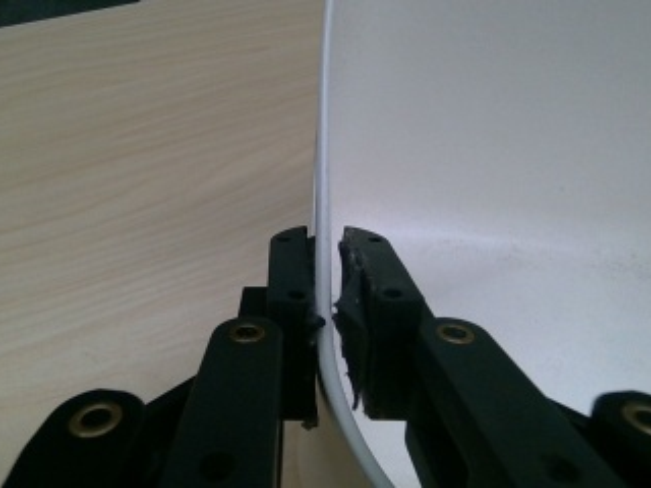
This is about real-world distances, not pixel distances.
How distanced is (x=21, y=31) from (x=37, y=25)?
15 mm

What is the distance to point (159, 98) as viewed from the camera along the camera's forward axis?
0.321 meters

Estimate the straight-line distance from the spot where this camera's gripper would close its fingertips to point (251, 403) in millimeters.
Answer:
58

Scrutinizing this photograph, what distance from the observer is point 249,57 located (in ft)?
1.185

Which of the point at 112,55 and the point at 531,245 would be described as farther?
the point at 112,55

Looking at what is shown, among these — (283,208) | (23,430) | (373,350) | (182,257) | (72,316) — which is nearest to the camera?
(373,350)

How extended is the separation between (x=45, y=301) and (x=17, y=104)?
17.5 centimetres

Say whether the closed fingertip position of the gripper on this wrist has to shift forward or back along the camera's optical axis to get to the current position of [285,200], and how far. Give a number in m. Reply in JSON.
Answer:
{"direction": "forward", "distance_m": 0.163}

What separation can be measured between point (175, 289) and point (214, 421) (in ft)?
0.620

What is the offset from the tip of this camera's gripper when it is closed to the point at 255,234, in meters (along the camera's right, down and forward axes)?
(-0.042, -0.013, 0.145)

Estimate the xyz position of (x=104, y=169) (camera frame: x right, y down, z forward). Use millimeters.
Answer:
(-144, -48, 276)

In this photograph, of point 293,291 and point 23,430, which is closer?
point 293,291

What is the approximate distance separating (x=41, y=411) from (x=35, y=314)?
2.05 inches

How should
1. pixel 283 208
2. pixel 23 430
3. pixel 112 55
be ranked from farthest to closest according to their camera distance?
1. pixel 112 55
2. pixel 283 208
3. pixel 23 430

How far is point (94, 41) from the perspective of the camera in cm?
35.5

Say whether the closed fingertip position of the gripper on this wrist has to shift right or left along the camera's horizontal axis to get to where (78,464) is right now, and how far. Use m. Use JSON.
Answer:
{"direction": "left", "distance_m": 0.030}

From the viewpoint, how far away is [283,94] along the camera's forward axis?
0.337 meters

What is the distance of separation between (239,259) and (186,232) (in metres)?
0.037

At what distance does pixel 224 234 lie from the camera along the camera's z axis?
257 mm

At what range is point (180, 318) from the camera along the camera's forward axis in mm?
224

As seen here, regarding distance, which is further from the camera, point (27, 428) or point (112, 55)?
point (112, 55)

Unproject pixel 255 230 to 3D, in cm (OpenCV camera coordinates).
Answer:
(-4.2, -0.8, 26.1)

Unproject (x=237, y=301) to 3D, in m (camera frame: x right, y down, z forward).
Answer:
(-0.047, 0.031, 0.232)

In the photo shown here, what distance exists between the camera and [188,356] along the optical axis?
8.37 inches

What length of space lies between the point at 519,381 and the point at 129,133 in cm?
30.1

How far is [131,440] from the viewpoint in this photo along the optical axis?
0.179ft

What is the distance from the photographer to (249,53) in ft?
1.198
